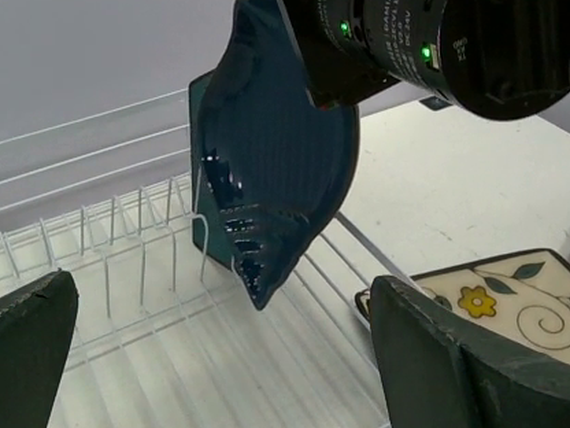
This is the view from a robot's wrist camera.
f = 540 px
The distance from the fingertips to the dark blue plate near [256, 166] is 238 mm.
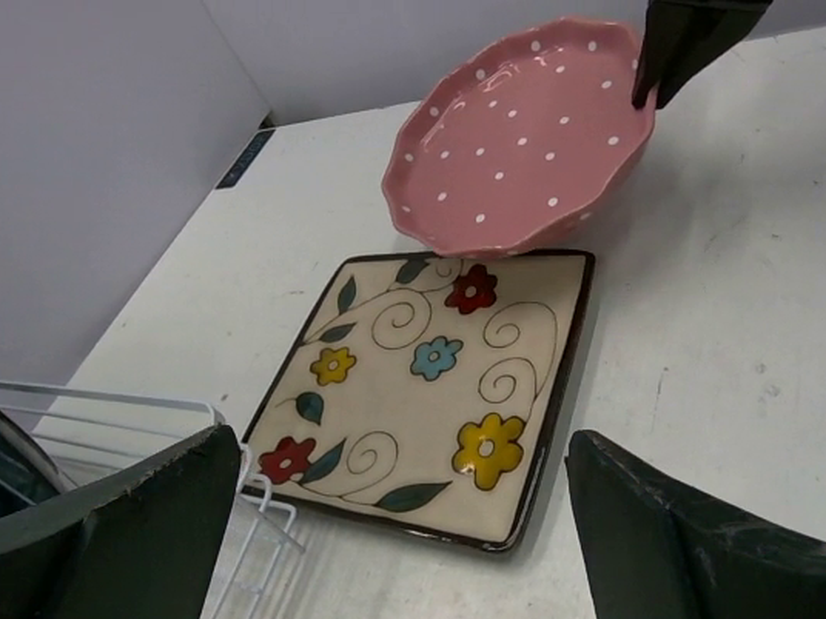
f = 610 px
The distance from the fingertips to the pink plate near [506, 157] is 326 mm.
